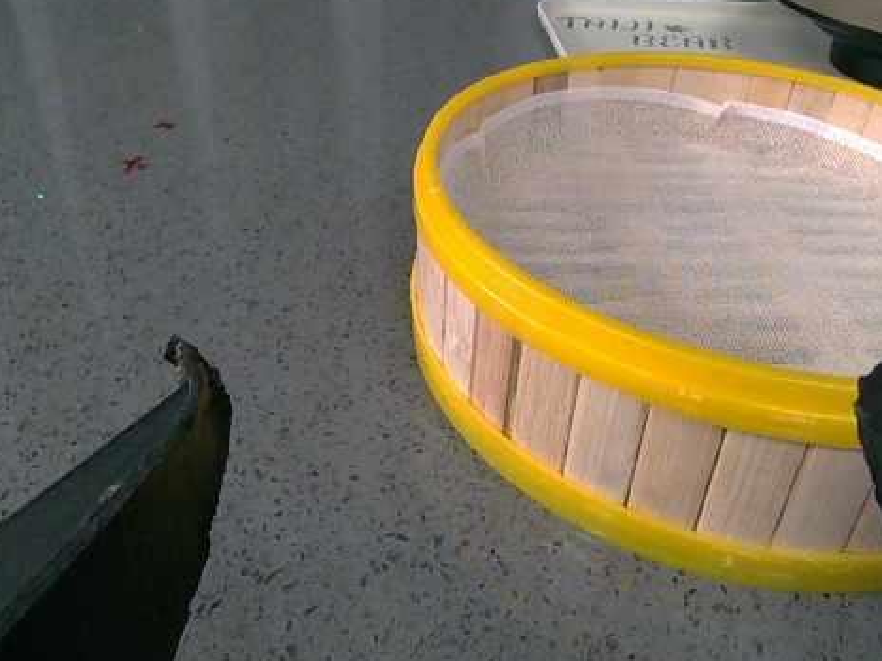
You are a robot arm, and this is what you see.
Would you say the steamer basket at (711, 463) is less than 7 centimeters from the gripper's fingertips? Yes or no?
No

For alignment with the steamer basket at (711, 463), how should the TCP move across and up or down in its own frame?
4.8 centimeters right and 6.5 centimeters down

